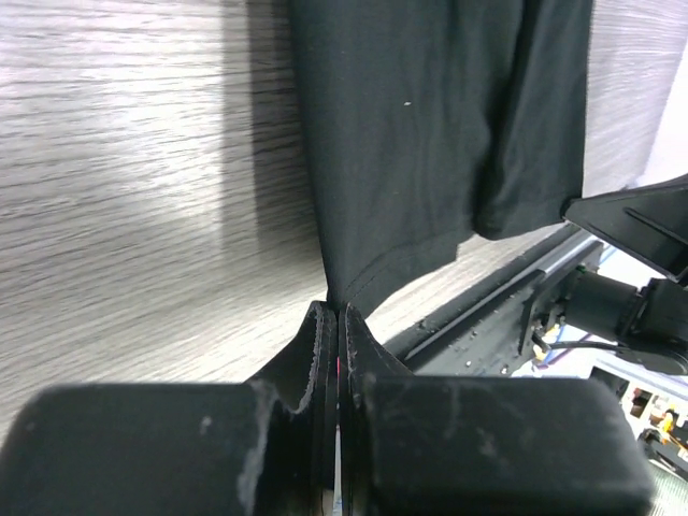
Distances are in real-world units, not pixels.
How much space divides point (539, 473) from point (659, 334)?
0.438 meters

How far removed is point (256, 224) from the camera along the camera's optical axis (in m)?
0.154

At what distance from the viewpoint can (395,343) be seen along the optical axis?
0.839 ft

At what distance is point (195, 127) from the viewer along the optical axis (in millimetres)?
126

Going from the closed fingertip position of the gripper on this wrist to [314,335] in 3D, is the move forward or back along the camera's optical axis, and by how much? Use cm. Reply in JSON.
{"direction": "back", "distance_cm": 4.2}

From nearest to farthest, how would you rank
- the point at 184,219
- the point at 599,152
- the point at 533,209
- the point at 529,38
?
the point at 184,219 < the point at 529,38 < the point at 533,209 < the point at 599,152

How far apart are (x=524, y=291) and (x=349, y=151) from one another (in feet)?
0.917

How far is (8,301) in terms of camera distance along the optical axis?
107 mm

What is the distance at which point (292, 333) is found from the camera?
187 mm

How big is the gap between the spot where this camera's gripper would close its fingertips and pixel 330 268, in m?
0.022

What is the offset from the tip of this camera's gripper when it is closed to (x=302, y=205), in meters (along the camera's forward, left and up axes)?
(0.017, 0.013, 0.040)

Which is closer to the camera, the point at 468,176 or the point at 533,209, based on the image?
the point at 468,176

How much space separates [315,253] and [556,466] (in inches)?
6.07

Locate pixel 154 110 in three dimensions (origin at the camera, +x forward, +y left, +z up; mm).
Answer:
(117, 53, 42)

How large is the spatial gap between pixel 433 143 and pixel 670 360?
321 millimetres

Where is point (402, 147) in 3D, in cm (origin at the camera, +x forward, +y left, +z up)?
(19.1, -2.6, 5.1)

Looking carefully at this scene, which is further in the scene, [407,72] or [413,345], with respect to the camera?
[413,345]

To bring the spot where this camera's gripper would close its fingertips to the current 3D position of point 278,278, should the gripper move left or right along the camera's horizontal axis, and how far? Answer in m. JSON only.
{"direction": "left", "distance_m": 0.023}

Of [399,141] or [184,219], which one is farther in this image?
[399,141]

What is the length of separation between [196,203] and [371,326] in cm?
12.5

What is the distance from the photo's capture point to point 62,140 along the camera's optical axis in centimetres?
10.4

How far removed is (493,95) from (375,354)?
7.42 inches

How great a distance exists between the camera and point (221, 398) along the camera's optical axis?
1.30 inches

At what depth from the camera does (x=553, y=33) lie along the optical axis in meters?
0.233

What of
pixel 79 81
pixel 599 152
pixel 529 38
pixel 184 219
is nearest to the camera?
pixel 79 81

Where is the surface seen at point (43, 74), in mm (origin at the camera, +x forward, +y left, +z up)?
(97, 70, 43)

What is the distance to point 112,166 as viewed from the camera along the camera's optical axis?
0.114 metres
